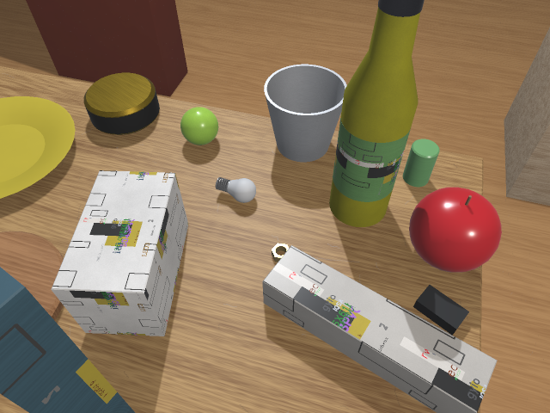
Please determine whether the can at x=122, y=103 is closer to the camera than point x=208, y=21. Reply YES or NO.
YES
How far do you reckon point x=541, y=29 is from the ball at x=199, y=126? Answer in a sentence.
In the real scene, point x=541, y=29 and the ball at x=199, y=126 are separated by 2.221 m, point to point.
which is nearer, the ball at x=199, y=126 or the box at x=125, y=255
Answer in a sentence.
Of the ball at x=199, y=126 and the box at x=125, y=255, nearest the camera position is the box.
Which is at less depth: point x=161, y=64 or the bulb at x=237, y=188? Answer in a sentence.
Out of point x=161, y=64 and the bulb at x=237, y=188, closest to the camera is the bulb at x=237, y=188.
From where this photo was taken, how far away is point x=72, y=52? Answer in a sentence.
From where the picture was taken, point x=72, y=52 is about 1.787 m away.
Give me the range from the camera to point x=204, y=395. Tell me briefly.
Point x=204, y=395 is at a depth of 0.355 m.
What's the distance from my viewpoint to point x=487, y=356? Tell me briefly.
Point x=487, y=356 lies at roughly 0.332 m from the camera.
How far from the camera would you say point x=541, y=29 is? Tell me briefly.
The distance from the camera to point x=541, y=29 is 2.118 m.
